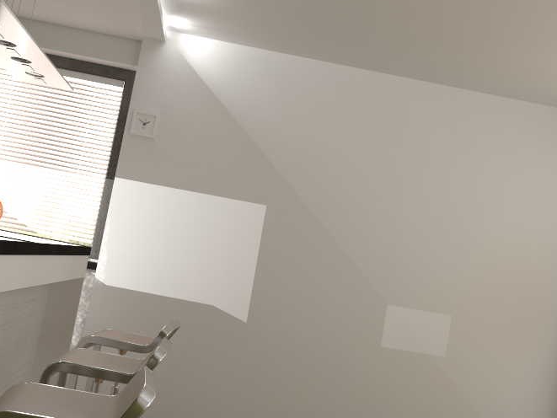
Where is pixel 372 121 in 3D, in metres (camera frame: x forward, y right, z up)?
(5.44, 0.67, 0.63)

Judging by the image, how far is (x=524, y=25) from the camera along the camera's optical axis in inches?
162

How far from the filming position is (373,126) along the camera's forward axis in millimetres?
5438

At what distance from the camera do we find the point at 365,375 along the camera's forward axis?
5.32m

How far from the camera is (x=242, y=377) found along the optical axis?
524cm

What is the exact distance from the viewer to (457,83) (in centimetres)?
542

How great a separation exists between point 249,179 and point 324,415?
1745 millimetres

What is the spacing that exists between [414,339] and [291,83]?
203 centimetres

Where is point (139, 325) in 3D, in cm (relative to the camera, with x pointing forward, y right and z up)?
(519, -98, -82)

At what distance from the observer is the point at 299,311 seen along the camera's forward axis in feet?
17.4

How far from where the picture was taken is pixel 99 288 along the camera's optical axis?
17.0ft

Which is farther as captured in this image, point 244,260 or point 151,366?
point 244,260

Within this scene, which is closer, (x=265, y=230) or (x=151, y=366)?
(x=151, y=366)

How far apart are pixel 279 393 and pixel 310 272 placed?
0.88m

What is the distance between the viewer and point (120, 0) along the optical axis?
4.58 meters

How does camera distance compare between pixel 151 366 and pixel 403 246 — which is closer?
pixel 151 366

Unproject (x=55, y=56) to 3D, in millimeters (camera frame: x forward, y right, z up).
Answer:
(5511, -1672, 1140)

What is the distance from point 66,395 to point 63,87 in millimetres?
2368

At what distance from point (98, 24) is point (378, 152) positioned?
2188mm

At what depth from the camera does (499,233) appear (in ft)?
18.0

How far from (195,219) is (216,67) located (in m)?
1.10
